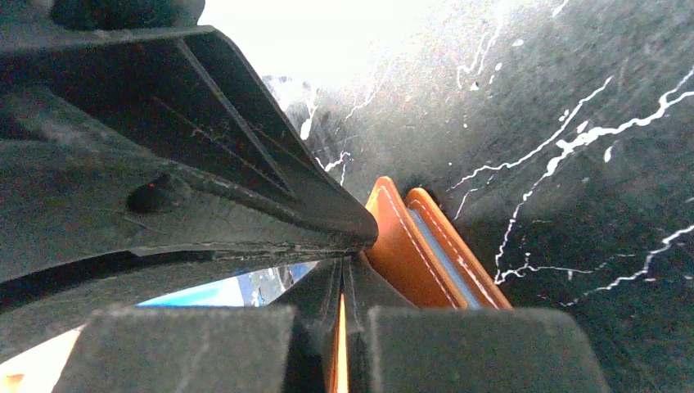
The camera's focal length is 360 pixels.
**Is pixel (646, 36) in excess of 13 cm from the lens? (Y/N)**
N

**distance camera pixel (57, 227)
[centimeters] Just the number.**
5

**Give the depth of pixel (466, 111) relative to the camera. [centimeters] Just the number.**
11

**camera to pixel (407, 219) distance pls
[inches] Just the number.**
5

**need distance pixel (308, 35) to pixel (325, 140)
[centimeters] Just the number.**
6

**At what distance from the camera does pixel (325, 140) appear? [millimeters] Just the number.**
187

